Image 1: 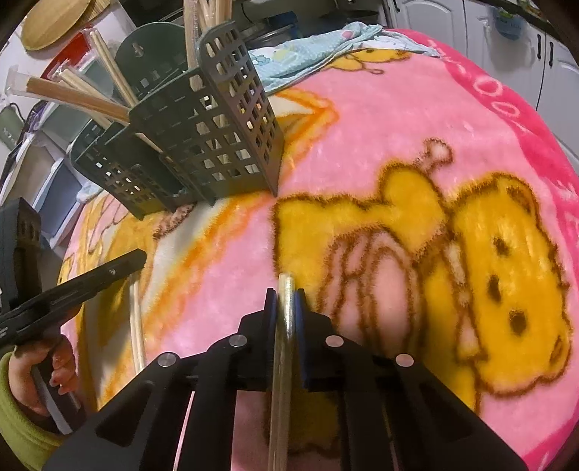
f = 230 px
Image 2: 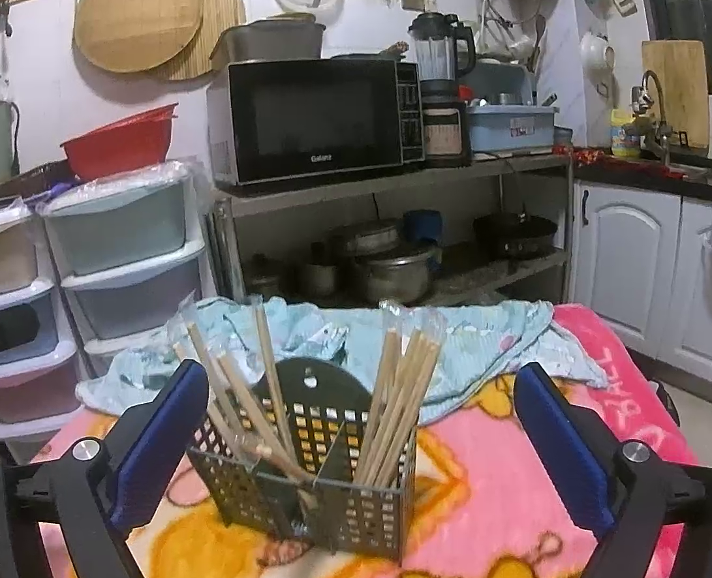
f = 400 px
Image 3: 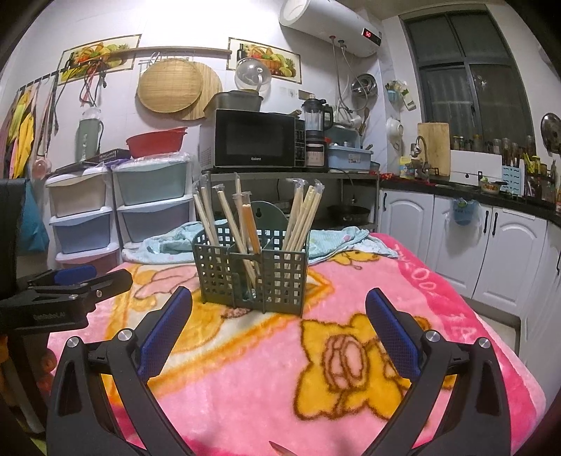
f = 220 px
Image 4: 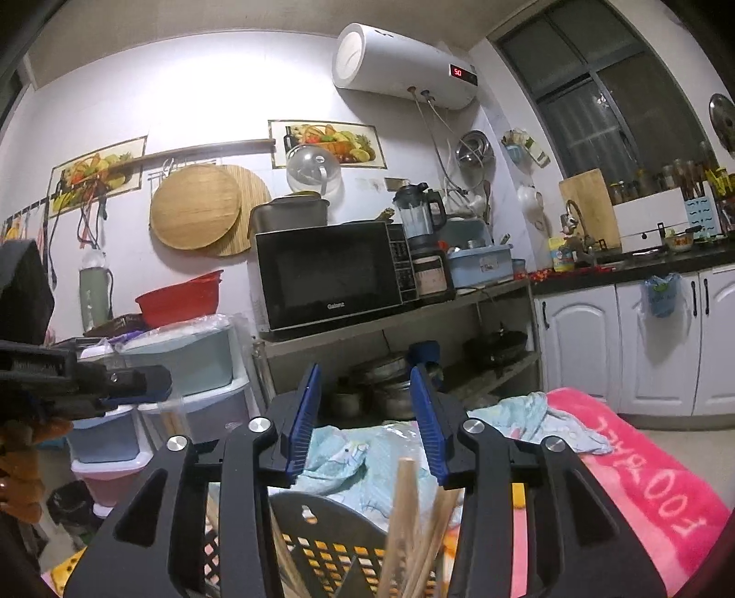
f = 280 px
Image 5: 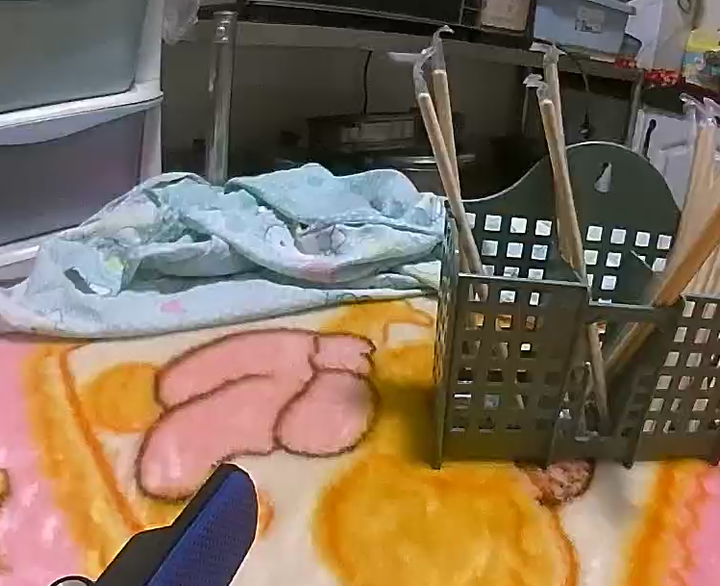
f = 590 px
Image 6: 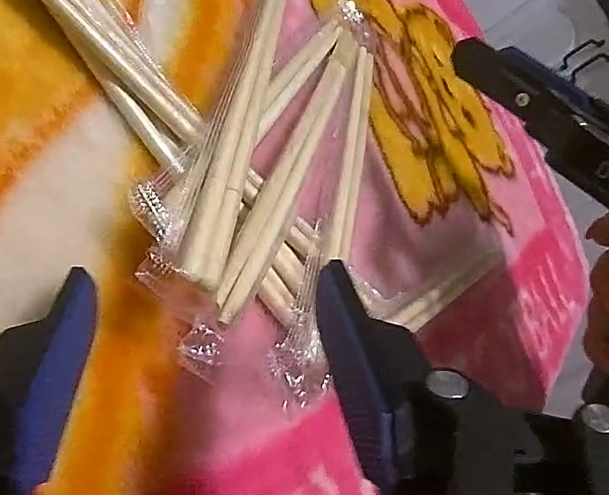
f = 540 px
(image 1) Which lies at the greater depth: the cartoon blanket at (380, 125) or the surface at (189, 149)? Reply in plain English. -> Looks like the cartoon blanket at (380, 125).
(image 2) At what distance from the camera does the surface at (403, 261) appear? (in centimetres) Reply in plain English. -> 101.1 cm or so.
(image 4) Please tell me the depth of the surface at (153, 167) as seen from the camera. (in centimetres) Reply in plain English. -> Approximately 84.2 cm.
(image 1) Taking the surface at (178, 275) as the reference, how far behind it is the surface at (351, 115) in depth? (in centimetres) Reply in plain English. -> The surface at (351, 115) is 2.5 cm farther back.
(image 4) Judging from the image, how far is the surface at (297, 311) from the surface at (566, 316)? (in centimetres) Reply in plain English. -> roughly 112.6 cm
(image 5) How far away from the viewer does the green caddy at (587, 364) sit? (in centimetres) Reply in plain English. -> Depth: 27.6 cm.
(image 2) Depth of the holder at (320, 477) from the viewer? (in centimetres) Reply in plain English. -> About 27.1 cm from the camera.
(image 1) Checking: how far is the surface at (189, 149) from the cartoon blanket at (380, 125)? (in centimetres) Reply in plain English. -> 15.4 cm
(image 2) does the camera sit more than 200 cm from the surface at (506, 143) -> no
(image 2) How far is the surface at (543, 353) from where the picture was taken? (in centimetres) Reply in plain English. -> 53.5 cm or so.
